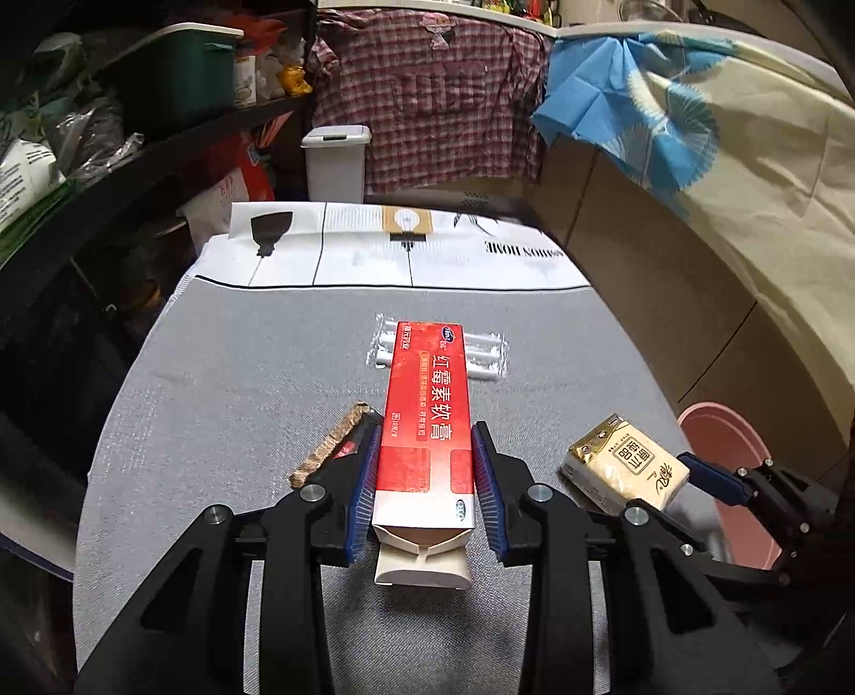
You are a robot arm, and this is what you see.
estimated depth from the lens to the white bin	759 mm
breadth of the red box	33 mm
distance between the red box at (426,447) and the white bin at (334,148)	908 mm
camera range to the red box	115 mm
